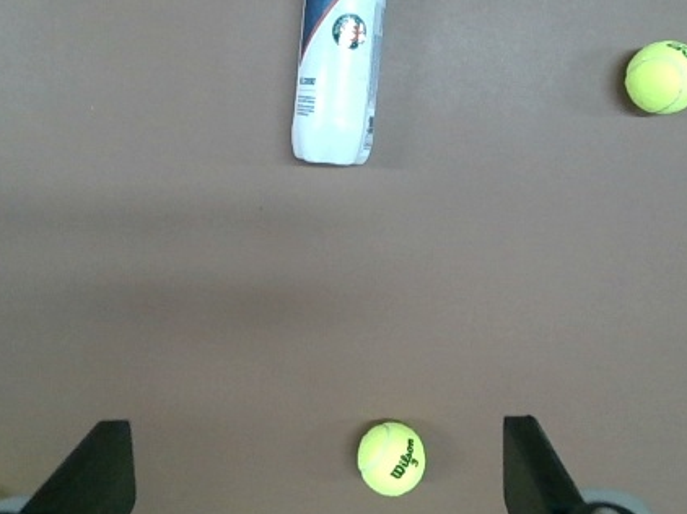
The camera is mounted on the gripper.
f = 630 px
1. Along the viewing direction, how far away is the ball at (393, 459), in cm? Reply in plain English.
The ball at (393, 459) is at a depth of 60.7 centimeters.
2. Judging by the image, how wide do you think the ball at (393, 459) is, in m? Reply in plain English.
The span of the ball at (393, 459) from edge to edge is 0.068 meters.
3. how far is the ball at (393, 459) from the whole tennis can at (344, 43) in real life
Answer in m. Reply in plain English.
Measured in 3D, the distance from the whole tennis can at (344, 43) to the ball at (393, 459) is 0.395 meters.
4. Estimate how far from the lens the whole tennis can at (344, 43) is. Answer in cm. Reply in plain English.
The distance between the lens and the whole tennis can at (344, 43) is 54.3 centimeters.
